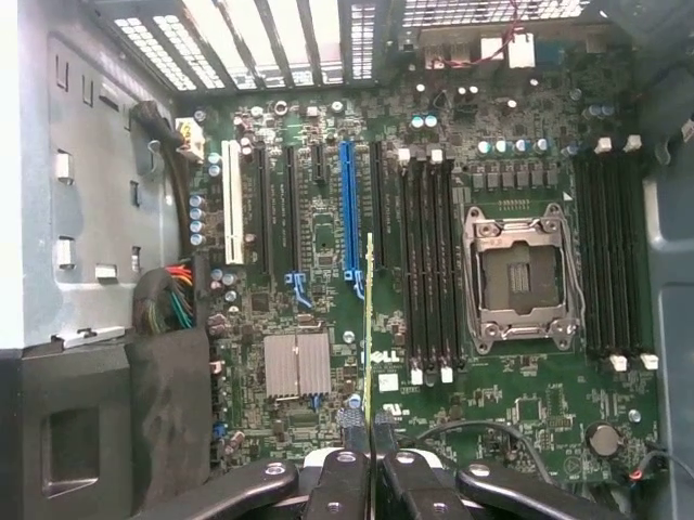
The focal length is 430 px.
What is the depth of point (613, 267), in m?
0.29
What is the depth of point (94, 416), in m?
0.17
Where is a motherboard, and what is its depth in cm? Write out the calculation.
Position in the image: (490, 176)
Edge pixels: (211, 290), (645, 257)
Span in the image = √((645 − 211)² + (290 − 257)²) = 435 px
True span ≈ 30.4 cm
Depth = focal length × true span ÷ span in the image = 430 × 30.4 ÷ 435 = 30.1 cm
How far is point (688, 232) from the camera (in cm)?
26.7
